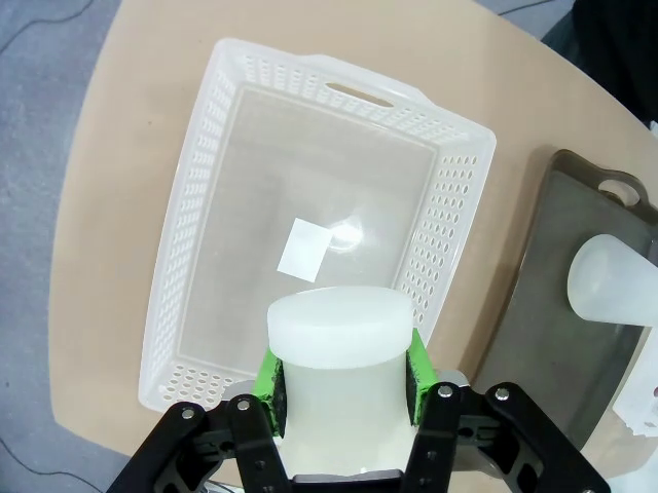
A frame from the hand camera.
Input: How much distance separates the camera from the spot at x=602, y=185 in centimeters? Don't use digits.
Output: Thirty-six centimetres.
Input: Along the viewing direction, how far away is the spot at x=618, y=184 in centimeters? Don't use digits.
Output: Thirty-six centimetres.
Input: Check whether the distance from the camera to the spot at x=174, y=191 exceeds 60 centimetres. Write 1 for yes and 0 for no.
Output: 0
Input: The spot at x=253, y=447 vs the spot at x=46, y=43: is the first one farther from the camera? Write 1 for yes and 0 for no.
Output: 0
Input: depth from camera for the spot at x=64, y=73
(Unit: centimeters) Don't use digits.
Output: Eighty-four centimetres.
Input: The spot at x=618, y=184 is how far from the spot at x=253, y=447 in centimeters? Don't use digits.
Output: Forty-eight centimetres.
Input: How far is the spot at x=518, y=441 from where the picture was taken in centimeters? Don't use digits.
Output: Eight centimetres.
